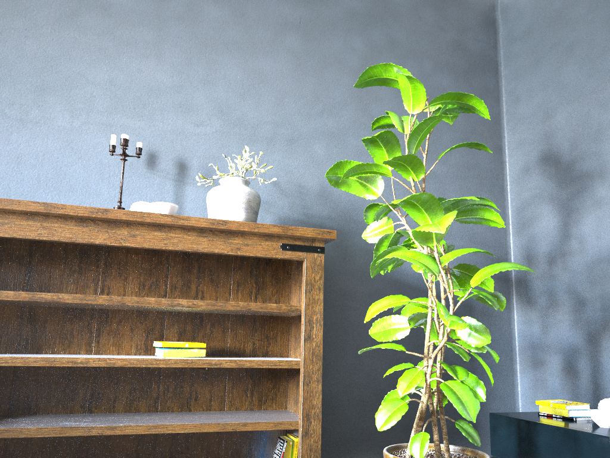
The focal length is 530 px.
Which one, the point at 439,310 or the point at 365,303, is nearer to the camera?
the point at 439,310

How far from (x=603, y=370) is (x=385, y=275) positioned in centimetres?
113

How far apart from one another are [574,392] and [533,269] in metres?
0.69

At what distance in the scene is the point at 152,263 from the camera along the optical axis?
244 centimetres

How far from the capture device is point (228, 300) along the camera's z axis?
2522 millimetres

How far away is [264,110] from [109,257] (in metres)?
1.10

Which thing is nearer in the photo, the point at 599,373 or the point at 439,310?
the point at 439,310

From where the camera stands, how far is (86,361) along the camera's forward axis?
6.43ft

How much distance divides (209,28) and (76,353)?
1748mm

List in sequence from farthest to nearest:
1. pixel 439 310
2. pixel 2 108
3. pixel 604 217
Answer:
pixel 604 217, pixel 2 108, pixel 439 310

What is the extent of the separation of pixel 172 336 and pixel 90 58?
1.39m

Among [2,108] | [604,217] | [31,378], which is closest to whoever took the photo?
[31,378]

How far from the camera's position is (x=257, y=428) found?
212 cm

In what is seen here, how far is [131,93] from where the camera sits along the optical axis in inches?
102

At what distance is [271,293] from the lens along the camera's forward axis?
260 centimetres

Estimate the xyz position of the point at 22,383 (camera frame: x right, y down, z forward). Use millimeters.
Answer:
(-1168, 601, 2182)

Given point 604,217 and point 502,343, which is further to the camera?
point 502,343

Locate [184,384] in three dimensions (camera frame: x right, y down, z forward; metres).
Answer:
(-0.55, 0.67, 2.39)

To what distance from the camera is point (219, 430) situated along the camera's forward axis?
2.07 meters

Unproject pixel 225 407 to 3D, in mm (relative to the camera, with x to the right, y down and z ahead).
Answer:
(-366, 782, 2429)

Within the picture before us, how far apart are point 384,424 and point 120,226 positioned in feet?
4.03

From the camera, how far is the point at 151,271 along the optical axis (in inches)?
95.6

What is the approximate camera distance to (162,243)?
210 cm
